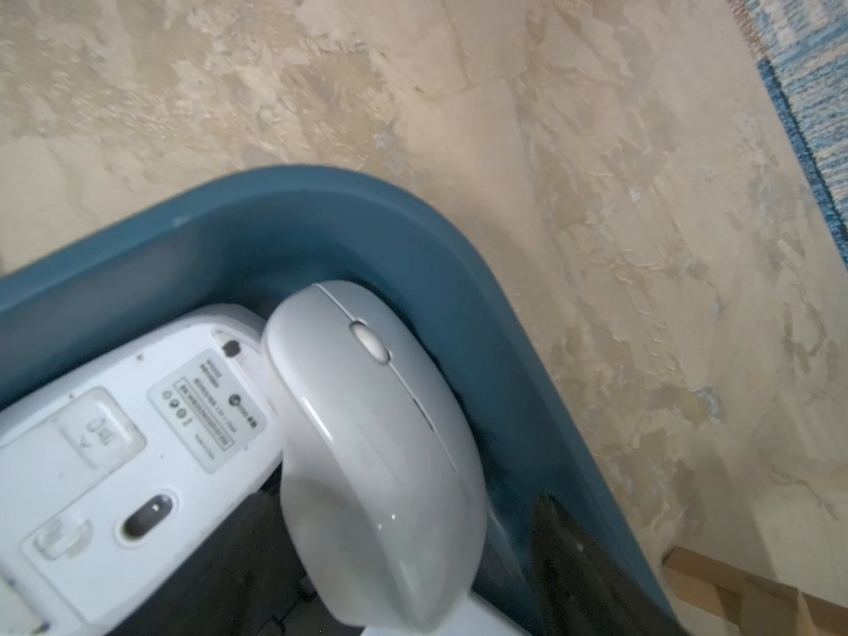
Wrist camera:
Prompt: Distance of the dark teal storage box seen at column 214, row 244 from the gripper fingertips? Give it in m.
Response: approximately 0.081 metres

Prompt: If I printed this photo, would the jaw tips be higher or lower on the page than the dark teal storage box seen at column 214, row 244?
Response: lower

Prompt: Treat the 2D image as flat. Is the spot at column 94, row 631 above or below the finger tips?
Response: below

